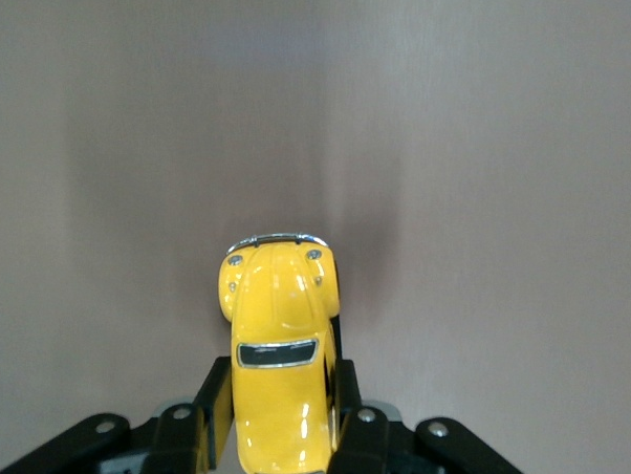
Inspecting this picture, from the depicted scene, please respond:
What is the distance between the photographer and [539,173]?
16.7 centimetres

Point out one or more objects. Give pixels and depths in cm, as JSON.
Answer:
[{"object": "yellow beetle car", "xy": [277, 359], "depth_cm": 14.2}]

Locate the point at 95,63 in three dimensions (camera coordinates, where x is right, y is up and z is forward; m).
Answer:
(-0.091, 0.072, 0.166)

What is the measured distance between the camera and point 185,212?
6.76 inches

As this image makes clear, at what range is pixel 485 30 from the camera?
161mm

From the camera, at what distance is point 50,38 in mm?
165

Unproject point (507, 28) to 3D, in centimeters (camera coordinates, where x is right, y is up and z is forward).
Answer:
(7.7, 8.3, 16.1)

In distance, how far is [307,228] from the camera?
171 millimetres

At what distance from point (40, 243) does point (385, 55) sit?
0.549 ft

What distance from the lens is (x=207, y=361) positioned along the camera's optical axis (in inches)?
7.04

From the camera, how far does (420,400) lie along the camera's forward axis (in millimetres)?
179

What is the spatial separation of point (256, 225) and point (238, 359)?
56mm

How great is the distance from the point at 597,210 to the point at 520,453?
0.112m

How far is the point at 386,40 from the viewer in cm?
16.2

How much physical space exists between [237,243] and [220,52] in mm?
78

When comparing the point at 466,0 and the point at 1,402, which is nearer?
the point at 466,0
